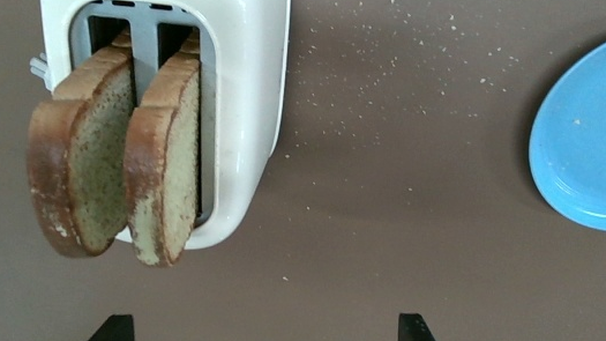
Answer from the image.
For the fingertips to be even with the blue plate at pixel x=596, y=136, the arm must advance 10.0 inches.
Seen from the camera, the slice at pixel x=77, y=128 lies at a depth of 8.6 inches.
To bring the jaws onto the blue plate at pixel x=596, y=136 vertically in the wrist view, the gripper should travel 2.2 inches up.
